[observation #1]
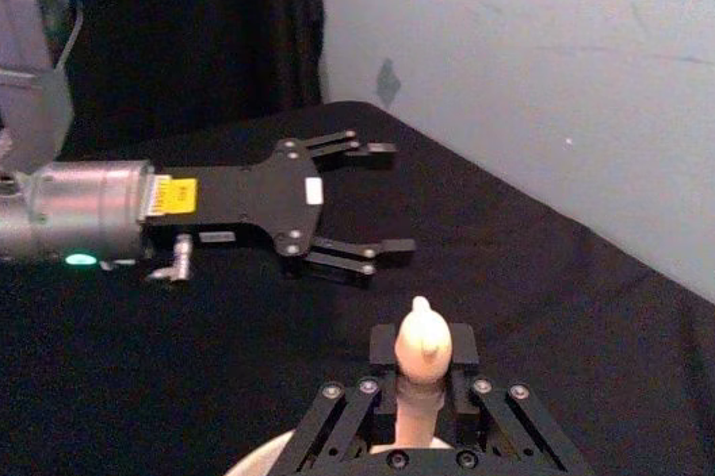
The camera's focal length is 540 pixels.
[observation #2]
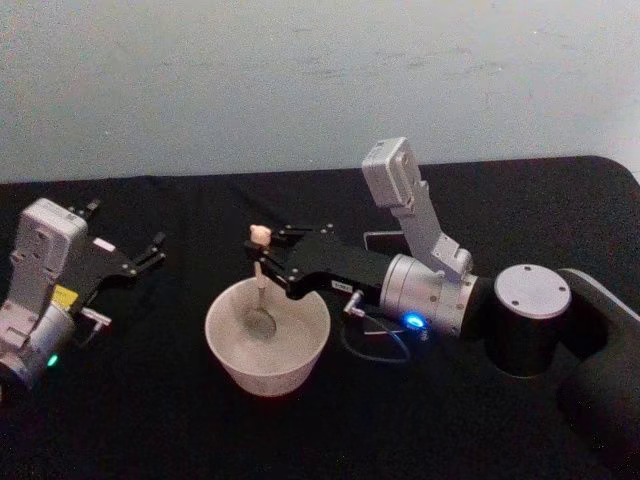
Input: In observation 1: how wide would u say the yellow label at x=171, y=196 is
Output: ~0.9 inches
